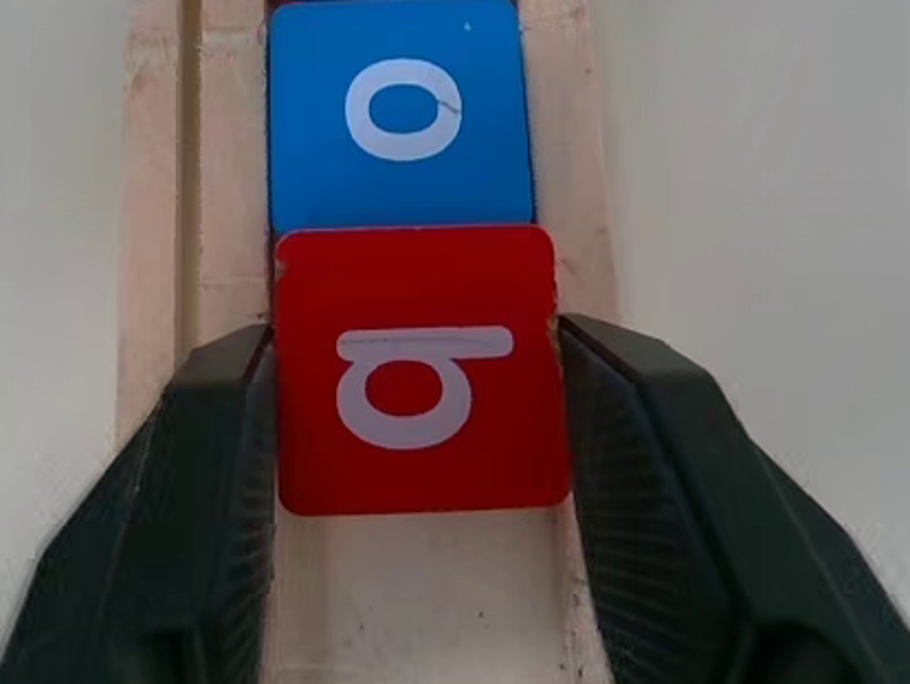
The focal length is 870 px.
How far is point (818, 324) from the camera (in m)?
0.11
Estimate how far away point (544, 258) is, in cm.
9.9
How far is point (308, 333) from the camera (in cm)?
9.8
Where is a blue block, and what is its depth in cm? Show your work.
Location: (398, 122)
Opposite edges: (270, 119), (523, 106)
Size in the image = √((523 − 270)² + (119 − 106)²) = 253 px
True size ≈ 3.3 cm
Depth = focal length × true size / size in the image = 870 × 3.3 / 253 = 11.3 cm
